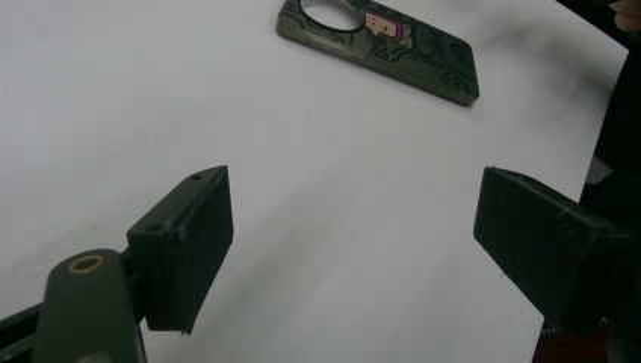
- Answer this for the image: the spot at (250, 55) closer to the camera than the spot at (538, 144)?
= yes
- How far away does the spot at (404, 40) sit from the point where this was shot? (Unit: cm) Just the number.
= 26.2
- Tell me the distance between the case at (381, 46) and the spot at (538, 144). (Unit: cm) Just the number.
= 14.9
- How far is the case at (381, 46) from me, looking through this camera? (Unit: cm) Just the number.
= 24.9
